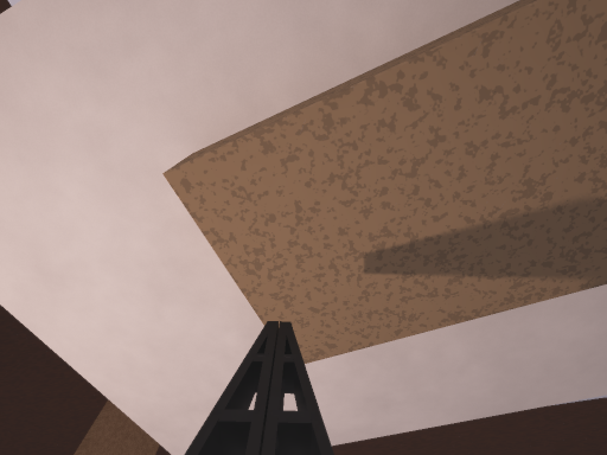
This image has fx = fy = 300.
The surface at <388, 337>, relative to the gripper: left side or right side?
I'm going with right.
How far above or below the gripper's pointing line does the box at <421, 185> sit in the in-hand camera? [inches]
Looks like 2.1 inches up.
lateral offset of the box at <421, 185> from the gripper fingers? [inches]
My estimate is 2.6 inches to the right.
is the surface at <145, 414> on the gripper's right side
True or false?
False.
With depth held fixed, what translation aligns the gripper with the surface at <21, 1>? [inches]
Just 5.2 inches to the left and 5.3 inches up.
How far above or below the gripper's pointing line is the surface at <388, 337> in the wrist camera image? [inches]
Estimate: 2.0 inches down.
